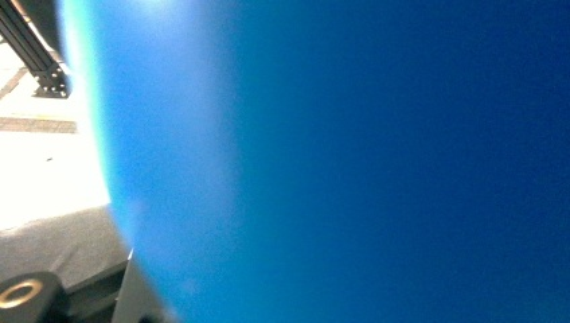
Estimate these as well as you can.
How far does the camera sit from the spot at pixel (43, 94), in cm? 117.4cm.
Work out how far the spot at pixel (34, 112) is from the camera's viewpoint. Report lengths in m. 1.114m.
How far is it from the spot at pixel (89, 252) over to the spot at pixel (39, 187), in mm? 791mm.
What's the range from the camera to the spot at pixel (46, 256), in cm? 32.0cm.
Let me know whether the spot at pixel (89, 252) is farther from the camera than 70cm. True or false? False.
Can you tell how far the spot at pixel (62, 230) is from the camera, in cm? 34.2cm.
